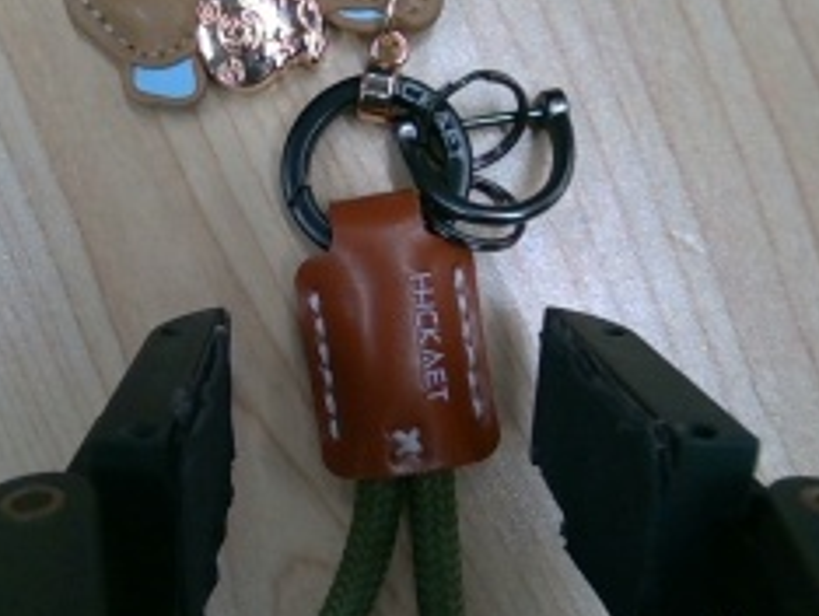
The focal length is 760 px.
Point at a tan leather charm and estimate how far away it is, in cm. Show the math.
Pixel: (386, 288)
Opposite edges: (371, 196), (413, 473)
Apparent size = sqrt((413 - 371)^2 + (473 - 196)^2) = 280 px
True size ≈ 3.9 cm
Distance from the camera = focal length * true size / apparent size = 760 * 3.9 / 280 = 10.6 cm
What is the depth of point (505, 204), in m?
0.113
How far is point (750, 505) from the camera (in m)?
0.065
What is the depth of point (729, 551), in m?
0.066
